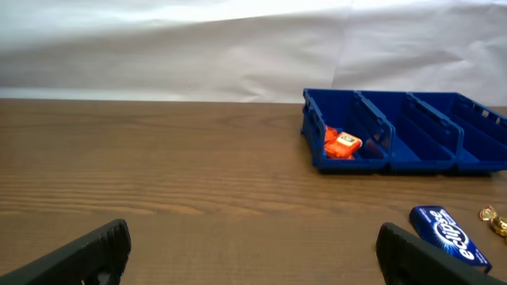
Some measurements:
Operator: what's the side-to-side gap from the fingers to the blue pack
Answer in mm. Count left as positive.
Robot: -200
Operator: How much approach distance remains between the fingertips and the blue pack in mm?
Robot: 152
